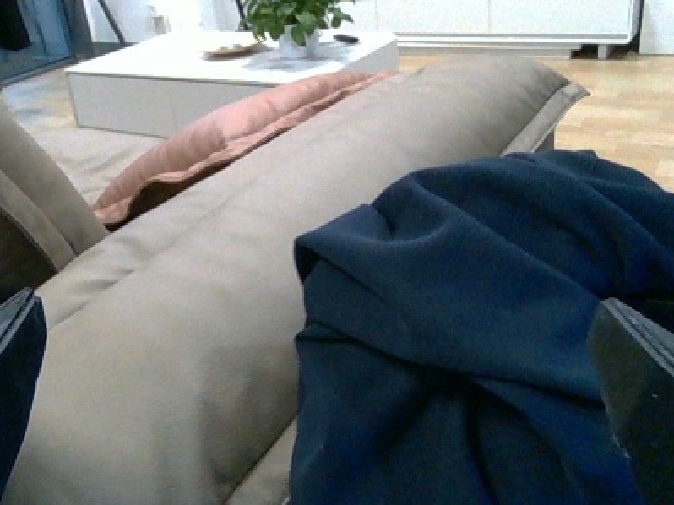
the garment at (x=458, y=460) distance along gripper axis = 9.0 cm
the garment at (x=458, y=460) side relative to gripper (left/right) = right
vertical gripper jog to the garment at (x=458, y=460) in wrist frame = down: 14.8 cm
